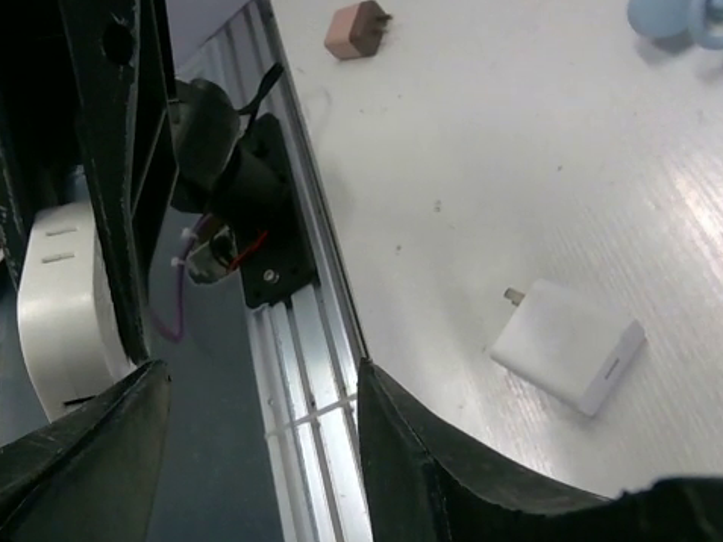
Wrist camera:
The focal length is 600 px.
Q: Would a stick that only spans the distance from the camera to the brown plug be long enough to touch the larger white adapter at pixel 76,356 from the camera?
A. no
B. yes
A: B
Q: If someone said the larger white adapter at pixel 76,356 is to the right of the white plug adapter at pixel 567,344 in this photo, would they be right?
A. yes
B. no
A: B
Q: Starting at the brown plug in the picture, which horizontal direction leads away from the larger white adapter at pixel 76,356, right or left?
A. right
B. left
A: A
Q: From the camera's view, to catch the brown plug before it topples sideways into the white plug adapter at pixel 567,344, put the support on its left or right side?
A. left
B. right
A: B
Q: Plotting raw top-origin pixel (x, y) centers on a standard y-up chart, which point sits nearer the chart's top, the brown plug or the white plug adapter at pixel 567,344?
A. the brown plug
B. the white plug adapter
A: B
